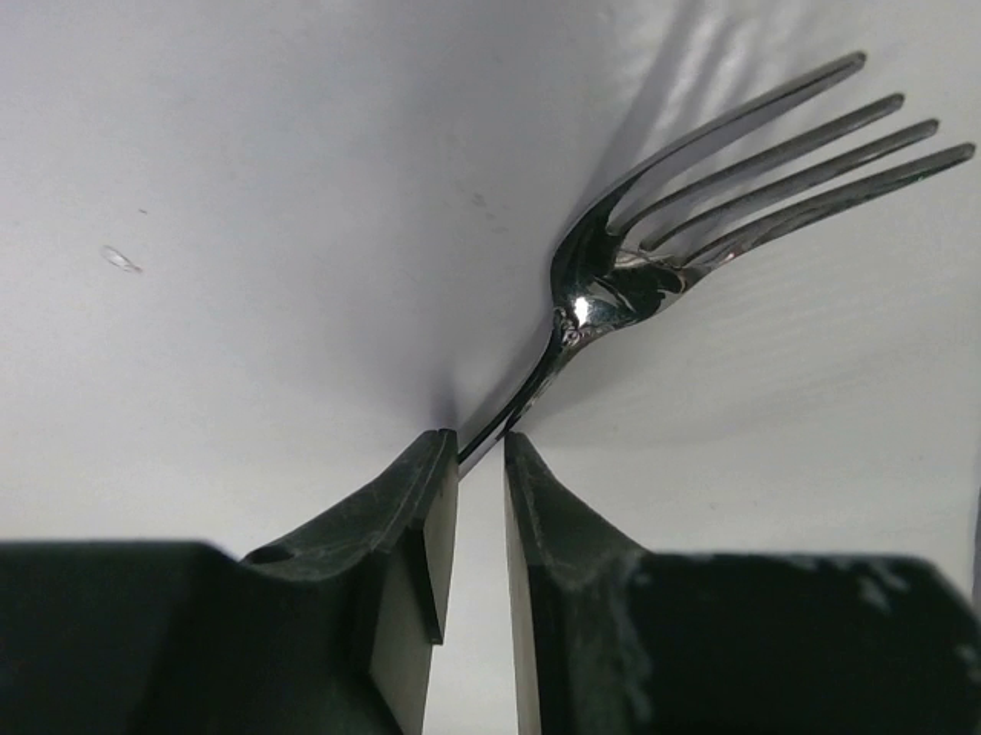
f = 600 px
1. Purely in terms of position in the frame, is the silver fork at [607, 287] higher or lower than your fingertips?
Higher
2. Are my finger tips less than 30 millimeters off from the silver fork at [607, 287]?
Nope
